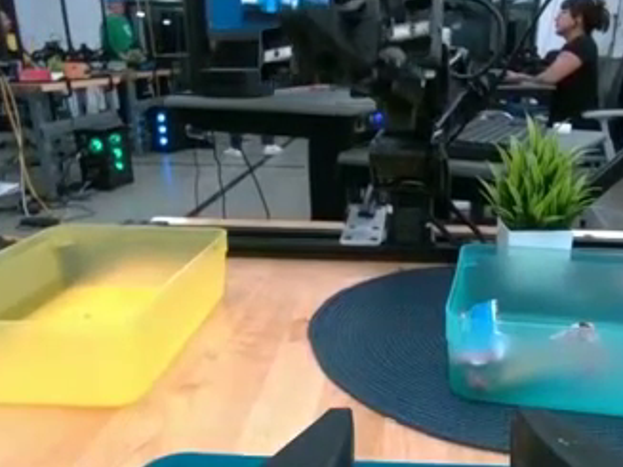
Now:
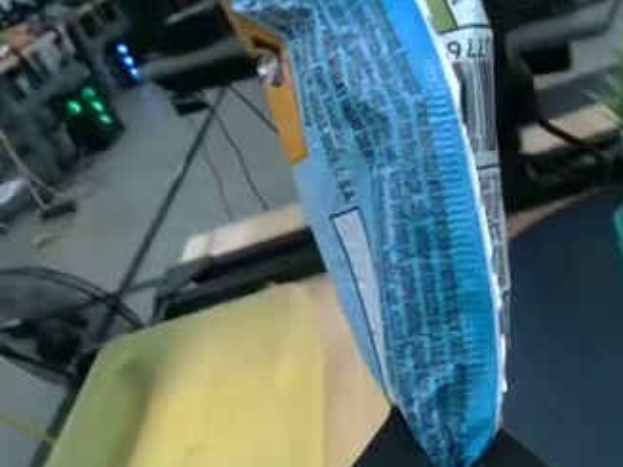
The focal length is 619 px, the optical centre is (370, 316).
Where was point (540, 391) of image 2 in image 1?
[368, 342]
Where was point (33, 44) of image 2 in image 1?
[84, 81]
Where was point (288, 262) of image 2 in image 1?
hidden
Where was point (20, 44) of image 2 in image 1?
[73, 77]
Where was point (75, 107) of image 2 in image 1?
[97, 146]
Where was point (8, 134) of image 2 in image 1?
[25, 144]
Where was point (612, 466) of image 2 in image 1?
[394, 383]
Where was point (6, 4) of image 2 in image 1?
[77, 45]
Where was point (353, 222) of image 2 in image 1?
moved
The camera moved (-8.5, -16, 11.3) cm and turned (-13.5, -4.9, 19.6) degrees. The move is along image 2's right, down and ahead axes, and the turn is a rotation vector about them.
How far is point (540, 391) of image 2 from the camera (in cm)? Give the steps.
Same point in image 1: (368, 342)
Lens distortion: small
Corrected for the turn = (368, 342) rotated by (13.5, 4.9, -19.6) degrees = (405, 187)
Shift in y = 187 - 391 = -204 px
Pixels from centre = 187 - 316 = -129 px
Depth = (focal length * move down - pixels from centre * move ahead) / shift = (619 * (-16) - (-129) * 11.3) / (-204) = (-9904 - (-1457.7)) / (-204) = -8446.3 / (-204) = 41.4 cm
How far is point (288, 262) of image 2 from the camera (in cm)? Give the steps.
Same point in image 1: hidden, so can't triangulate
Estimated depth ≈ 63.8 cm
